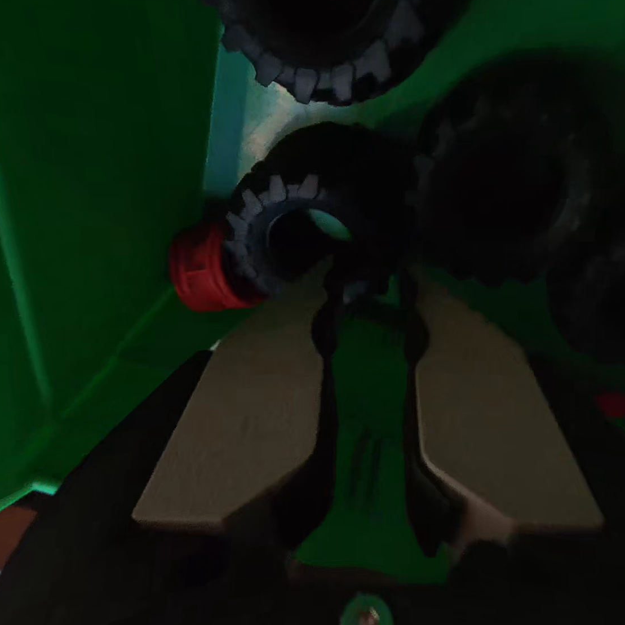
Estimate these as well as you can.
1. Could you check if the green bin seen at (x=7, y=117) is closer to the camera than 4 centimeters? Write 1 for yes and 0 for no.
0
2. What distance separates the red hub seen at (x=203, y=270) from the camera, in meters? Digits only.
0.152
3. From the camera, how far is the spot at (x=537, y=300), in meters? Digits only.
0.157
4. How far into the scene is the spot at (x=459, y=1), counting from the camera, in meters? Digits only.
0.108
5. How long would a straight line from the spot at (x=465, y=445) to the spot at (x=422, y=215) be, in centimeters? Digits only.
6.7
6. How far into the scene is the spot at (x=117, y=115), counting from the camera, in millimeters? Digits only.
107
